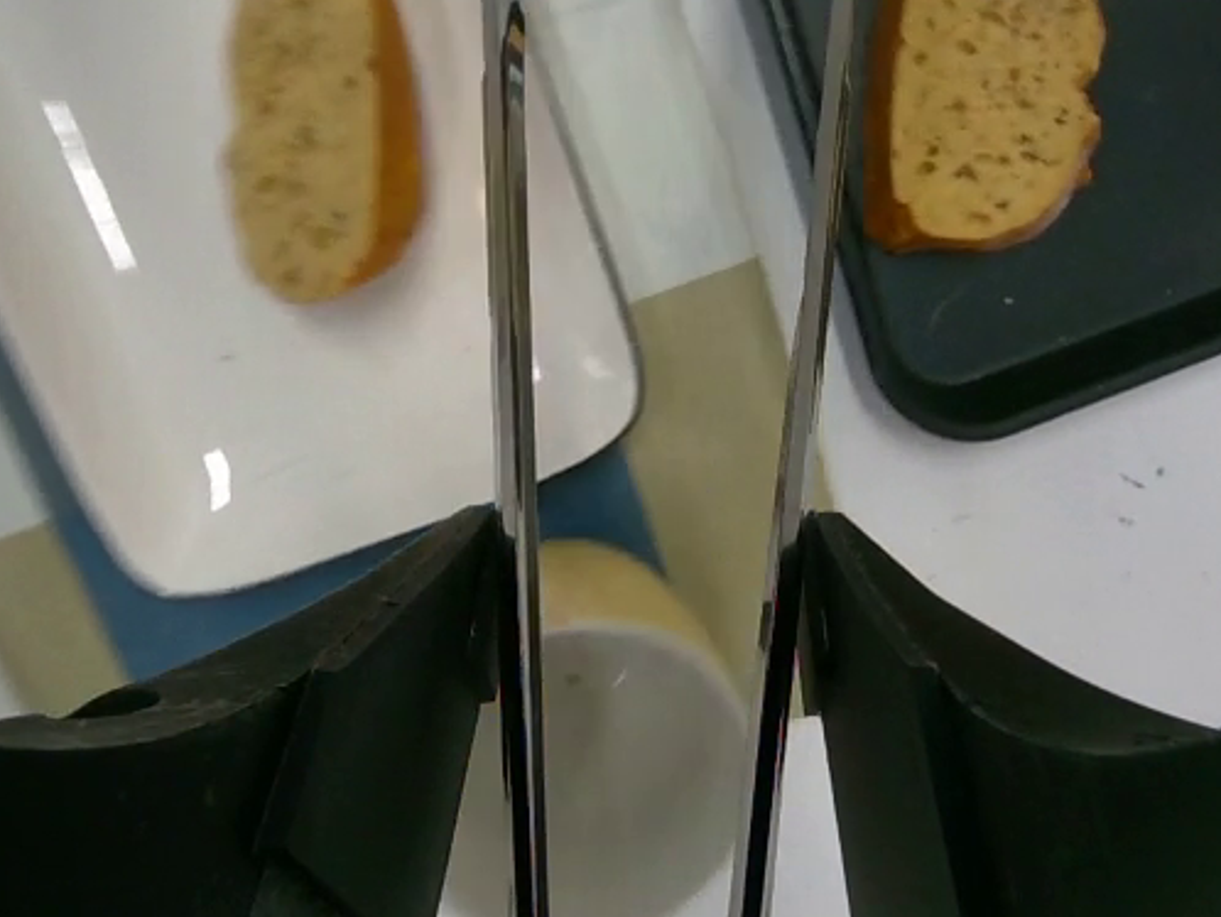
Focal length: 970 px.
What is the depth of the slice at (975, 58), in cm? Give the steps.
Actual size ≈ 6.9 cm
Endpoints: (873, 53), (1096, 64)
Apparent size = √((1096 - 873)² + (64 - 53)²) = 223 px
Depth = focal length · actual size / apparent size = 970 · 6.9 / 223 = 30.0 cm
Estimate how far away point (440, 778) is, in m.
0.117
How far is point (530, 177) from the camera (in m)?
0.269
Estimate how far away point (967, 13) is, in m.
0.282
